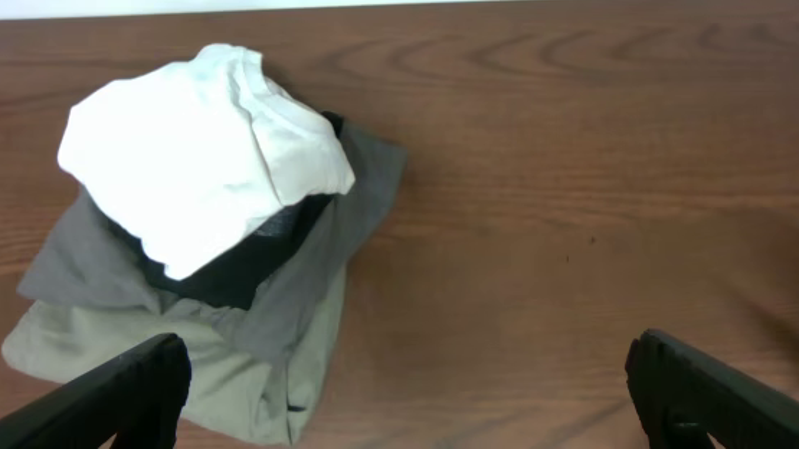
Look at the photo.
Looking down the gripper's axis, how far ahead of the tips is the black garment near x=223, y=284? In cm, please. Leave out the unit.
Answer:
24.0
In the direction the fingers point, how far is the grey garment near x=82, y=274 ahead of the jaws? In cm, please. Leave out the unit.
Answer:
26.4
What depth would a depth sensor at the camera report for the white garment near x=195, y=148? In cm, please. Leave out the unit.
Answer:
37.6
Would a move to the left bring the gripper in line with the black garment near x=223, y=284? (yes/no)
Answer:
Yes.
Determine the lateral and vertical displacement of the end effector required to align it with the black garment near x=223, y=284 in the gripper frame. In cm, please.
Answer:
15.4 to the left / 16.6 down
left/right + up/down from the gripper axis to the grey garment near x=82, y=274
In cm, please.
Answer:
29.0 to the left / 17.4 down
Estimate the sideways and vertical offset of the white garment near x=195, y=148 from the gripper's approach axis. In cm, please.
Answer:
17.4 to the left / 6.3 down
